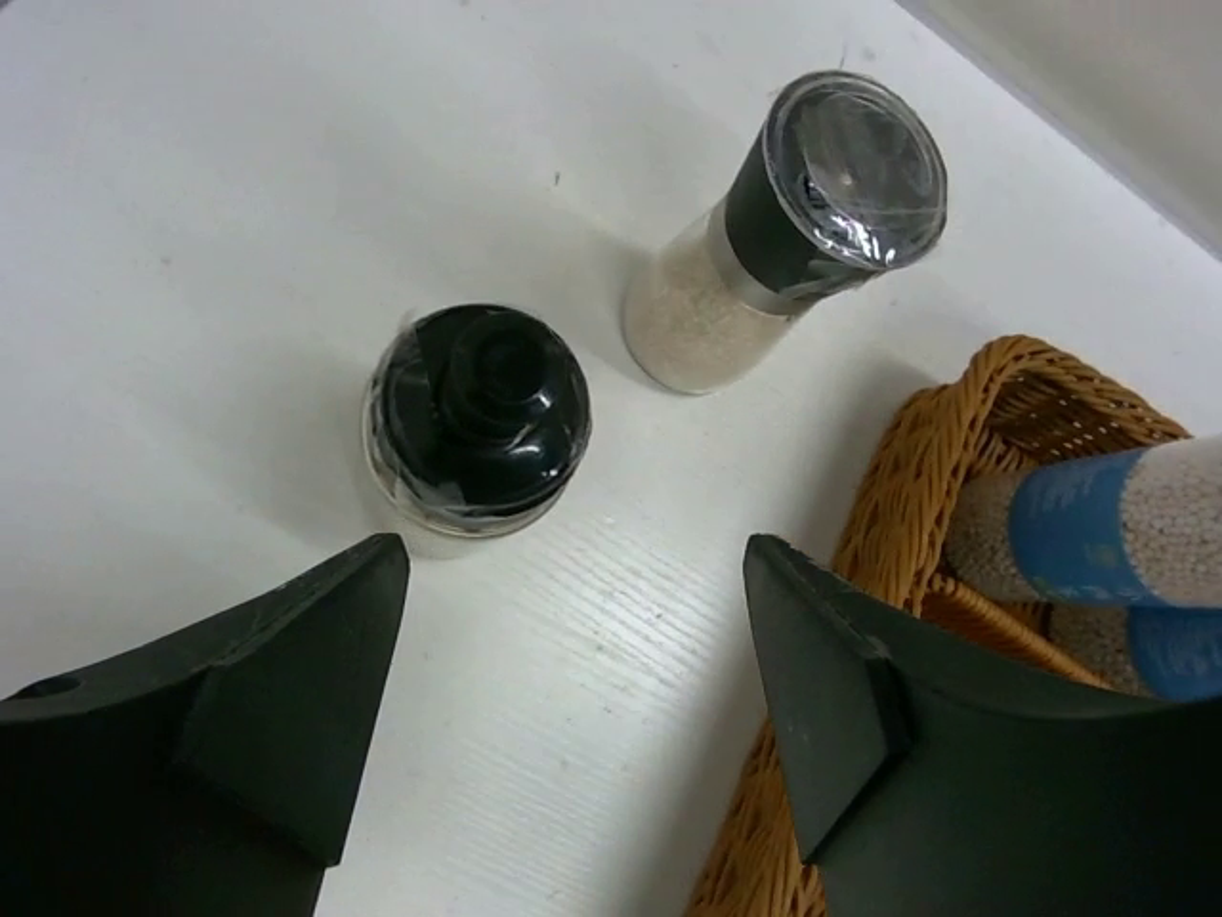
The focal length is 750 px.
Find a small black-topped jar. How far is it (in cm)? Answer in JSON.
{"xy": [476, 411], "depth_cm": 15.7}
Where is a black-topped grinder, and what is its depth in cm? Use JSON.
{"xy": [800, 220], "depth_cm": 20.5}
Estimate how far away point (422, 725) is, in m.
0.272
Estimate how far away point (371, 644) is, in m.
0.131
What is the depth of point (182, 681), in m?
0.077
